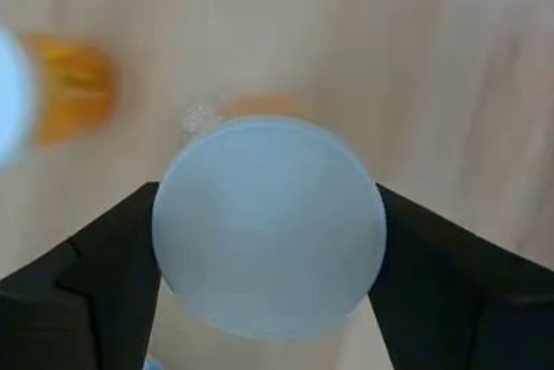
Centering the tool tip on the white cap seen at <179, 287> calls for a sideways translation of 0.017m to the left.
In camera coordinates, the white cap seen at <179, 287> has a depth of 0.091m.
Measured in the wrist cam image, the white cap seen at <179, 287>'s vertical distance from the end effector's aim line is 0.006m down.
